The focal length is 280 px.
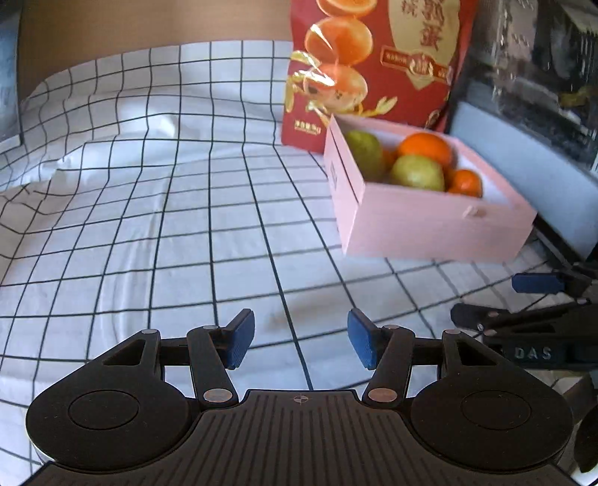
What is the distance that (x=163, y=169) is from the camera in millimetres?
320

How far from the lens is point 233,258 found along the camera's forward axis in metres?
0.22

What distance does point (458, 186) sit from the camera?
28.7cm

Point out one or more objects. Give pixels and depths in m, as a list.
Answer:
- checked cloth (150,187): 0.286 m

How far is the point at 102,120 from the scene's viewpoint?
11.37 inches

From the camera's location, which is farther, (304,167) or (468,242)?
(304,167)

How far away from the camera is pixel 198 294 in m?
0.18

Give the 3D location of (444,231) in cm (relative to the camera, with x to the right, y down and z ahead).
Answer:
(12.2, -1.3, 21.2)

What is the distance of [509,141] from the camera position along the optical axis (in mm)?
283

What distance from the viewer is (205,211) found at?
259 mm

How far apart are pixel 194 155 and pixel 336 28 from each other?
0.820 ft

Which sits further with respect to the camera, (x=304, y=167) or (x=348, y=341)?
(x=304, y=167)

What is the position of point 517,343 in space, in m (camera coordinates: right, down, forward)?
(0.114, 0.050, 0.107)

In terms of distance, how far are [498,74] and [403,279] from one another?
0.41 meters

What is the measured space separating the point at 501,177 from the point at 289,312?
0.28 metres

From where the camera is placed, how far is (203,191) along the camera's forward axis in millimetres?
285

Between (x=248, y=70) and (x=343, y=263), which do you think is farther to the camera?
(x=248, y=70)

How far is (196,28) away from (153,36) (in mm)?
65
